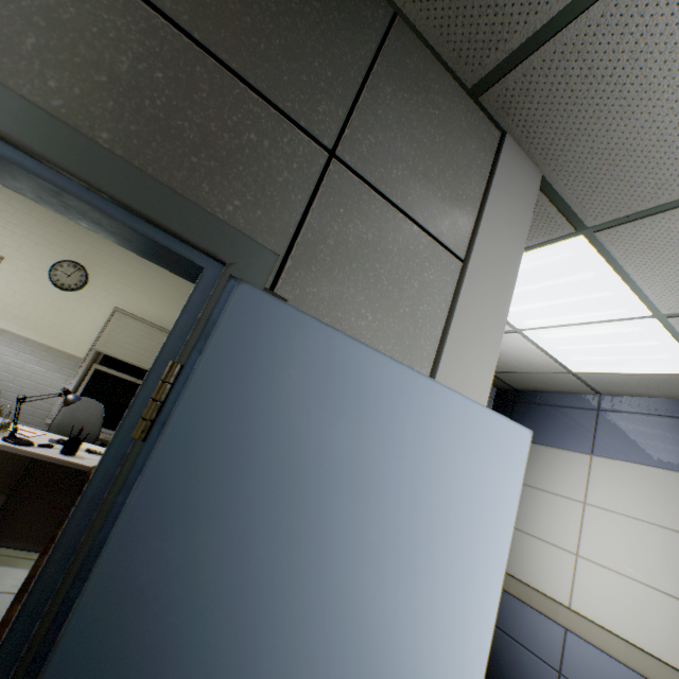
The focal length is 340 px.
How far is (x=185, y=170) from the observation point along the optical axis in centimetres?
86

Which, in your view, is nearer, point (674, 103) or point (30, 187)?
point (30, 187)

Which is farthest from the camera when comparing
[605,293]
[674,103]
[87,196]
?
[605,293]

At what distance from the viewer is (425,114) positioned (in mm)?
1312

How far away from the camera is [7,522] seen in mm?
2682

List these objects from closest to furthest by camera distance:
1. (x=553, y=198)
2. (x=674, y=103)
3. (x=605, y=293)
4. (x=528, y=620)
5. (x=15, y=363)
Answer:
(x=674, y=103)
(x=553, y=198)
(x=605, y=293)
(x=528, y=620)
(x=15, y=363)

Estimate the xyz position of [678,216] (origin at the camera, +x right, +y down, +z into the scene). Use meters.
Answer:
(1.59, -0.58, 1.59)

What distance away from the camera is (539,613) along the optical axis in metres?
3.39

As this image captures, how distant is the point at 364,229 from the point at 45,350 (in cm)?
532

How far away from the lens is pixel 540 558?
358cm

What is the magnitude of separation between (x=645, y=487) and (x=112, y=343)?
21.3ft

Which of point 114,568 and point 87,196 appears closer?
point 114,568

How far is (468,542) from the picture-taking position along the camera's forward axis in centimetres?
100

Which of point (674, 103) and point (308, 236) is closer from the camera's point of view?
point (308, 236)

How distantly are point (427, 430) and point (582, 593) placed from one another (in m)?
3.68

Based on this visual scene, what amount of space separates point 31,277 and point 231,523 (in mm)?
5578

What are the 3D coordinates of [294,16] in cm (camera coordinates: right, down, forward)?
(-14, -100, 105)

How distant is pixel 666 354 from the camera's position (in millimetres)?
2650

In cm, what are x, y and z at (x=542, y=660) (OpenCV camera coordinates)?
(192, 304, 321)

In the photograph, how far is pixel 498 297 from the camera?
4.60 ft

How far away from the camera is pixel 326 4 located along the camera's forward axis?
44.0 inches

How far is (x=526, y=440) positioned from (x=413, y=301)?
2.00 feet

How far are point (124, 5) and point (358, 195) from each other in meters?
0.73
